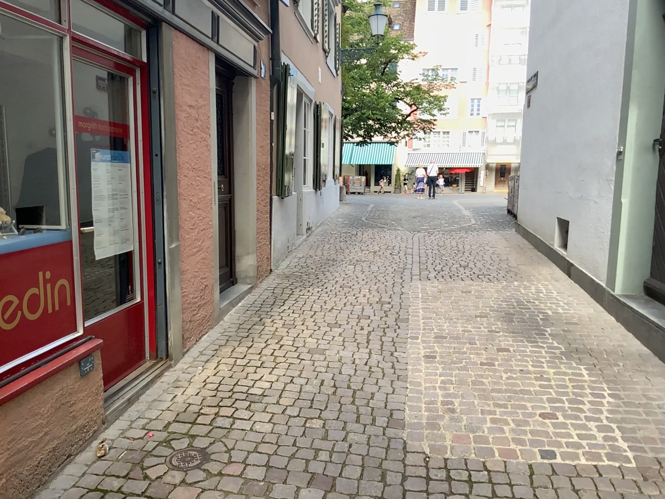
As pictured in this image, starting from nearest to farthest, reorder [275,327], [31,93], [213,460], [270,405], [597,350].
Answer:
[213,460] < [270,405] < [31,93] < [597,350] < [275,327]

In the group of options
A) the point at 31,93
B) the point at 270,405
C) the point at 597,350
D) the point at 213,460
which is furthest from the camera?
the point at 597,350

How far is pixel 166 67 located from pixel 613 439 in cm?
323

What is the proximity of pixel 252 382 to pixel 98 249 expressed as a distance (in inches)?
46.8

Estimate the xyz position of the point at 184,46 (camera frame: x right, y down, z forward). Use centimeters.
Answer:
(-94, -134, 365)

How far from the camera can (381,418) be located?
2.97 meters

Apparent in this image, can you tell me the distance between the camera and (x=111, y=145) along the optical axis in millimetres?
3062

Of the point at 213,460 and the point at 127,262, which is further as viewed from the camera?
the point at 127,262

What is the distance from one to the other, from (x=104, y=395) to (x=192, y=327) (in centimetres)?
113

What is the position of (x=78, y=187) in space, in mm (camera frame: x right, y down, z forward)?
(-1217, -306, 2699)

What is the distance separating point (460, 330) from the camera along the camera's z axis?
4.35 meters

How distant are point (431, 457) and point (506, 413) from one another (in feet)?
2.07

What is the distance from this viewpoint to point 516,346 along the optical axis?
13.1ft

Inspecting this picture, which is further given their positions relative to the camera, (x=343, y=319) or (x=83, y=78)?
(x=343, y=319)

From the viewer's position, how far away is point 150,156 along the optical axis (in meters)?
3.37

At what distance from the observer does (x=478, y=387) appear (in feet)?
10.9

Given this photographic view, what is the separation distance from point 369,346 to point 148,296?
62.3 inches

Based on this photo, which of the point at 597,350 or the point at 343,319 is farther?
the point at 343,319

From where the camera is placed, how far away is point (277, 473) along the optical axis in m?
2.43

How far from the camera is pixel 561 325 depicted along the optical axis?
4.48m

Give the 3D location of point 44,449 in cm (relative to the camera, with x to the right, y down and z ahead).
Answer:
(-117, 83, 229)

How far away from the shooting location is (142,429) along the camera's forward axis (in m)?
2.76

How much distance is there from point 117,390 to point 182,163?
1.49 meters
